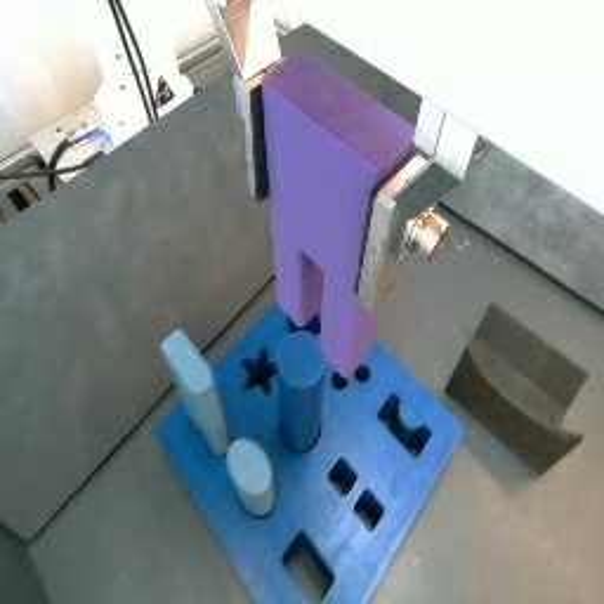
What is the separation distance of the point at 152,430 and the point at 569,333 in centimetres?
54.7

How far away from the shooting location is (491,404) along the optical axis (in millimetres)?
407

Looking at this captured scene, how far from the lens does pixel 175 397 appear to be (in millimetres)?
450

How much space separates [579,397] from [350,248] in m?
0.46

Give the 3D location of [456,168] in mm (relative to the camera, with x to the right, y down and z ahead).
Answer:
(43, -27, 97)

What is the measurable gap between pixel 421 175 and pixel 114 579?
405 mm

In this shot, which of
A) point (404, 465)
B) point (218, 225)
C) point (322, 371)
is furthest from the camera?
point (218, 225)

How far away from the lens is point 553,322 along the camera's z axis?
50.2 cm

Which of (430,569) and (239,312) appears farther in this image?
(239,312)

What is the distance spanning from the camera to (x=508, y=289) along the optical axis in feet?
1.73

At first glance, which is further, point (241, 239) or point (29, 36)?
point (29, 36)

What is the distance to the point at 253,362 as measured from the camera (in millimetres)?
420

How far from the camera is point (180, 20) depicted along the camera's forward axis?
32.08 inches

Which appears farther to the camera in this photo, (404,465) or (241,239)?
(241,239)

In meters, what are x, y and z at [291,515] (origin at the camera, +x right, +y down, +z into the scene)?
(-0.003, 0.146, 0.340)

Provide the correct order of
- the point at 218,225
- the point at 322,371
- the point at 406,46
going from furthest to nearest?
the point at 218,225
the point at 322,371
the point at 406,46

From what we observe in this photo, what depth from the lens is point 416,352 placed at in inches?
18.90

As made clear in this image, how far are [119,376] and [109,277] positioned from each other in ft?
0.28

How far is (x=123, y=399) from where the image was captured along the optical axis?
419mm

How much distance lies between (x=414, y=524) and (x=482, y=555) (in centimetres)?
6.9

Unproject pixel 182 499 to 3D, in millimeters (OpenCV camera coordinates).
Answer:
(-120, 157, 395)

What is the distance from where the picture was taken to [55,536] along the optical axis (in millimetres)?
377

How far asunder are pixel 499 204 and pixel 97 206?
0.55 metres
